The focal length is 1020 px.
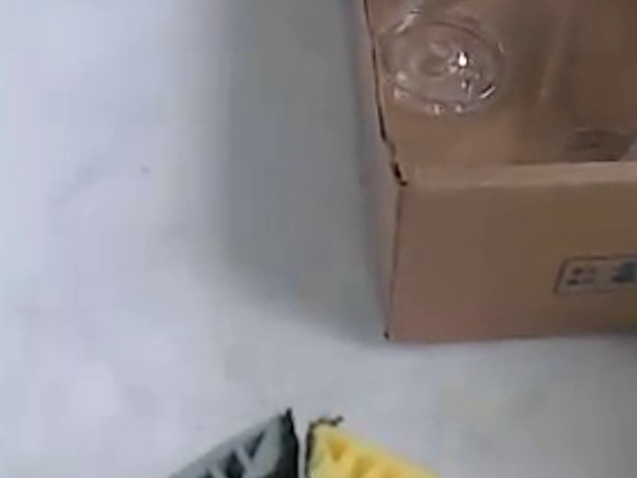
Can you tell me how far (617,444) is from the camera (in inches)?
8.25

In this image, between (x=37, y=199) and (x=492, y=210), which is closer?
(x=492, y=210)

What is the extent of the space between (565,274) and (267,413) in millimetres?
68

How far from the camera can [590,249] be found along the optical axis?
19.4cm

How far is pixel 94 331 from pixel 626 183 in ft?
0.387

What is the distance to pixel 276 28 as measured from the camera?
0.934 ft

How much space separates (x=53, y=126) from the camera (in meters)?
0.263

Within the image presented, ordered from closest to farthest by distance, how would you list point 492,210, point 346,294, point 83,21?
point 492,210 → point 346,294 → point 83,21

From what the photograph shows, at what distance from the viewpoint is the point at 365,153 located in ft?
0.766

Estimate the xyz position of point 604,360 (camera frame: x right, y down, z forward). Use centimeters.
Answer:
(6.2, 2.7, 22.1)

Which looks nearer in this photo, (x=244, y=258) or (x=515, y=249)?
(x=515, y=249)

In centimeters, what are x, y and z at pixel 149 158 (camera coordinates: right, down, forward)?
(-4.2, -2.0, 25.6)

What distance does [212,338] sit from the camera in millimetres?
225

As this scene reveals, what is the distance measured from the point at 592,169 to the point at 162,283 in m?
0.103

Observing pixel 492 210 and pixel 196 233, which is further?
pixel 196 233

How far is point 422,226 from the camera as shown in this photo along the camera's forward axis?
0.186 m

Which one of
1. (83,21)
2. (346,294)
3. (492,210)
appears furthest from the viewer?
(83,21)

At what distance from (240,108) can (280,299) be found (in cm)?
6.1

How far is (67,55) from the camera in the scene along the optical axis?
278 millimetres

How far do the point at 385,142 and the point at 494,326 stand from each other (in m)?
0.058

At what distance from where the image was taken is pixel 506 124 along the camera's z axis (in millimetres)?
257

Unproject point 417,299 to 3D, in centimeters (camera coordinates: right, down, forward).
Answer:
(2.0, 1.2, 20.7)

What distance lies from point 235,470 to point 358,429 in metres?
0.094
